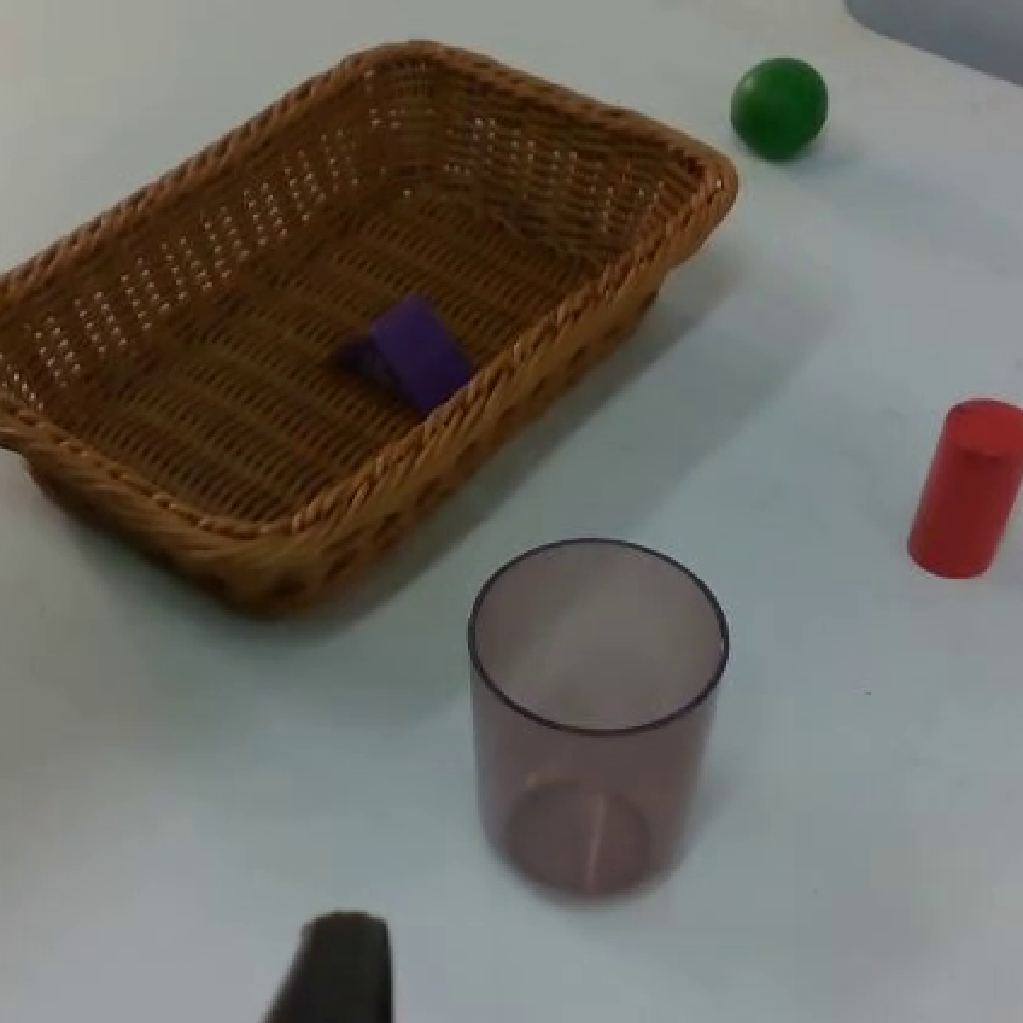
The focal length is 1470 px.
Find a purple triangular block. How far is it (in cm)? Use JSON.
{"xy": [408, 355], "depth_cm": 57.5}
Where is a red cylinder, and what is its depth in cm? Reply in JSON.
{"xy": [975, 488], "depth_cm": 48.9}
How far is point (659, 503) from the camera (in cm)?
55.5
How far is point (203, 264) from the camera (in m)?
0.63
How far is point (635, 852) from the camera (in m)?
0.42
